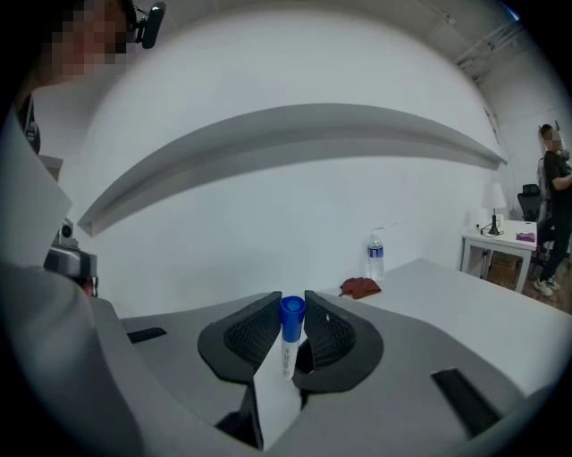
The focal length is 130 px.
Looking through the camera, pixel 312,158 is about 19.7 in away.
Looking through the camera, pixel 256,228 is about 20.8 in away.
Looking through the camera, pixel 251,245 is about 21.1 in away.
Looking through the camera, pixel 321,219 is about 20.8 in away.
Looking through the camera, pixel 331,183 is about 20.2 in away.
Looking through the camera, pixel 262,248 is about 21.2 in away.
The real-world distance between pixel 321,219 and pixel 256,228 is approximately 10.3 in.
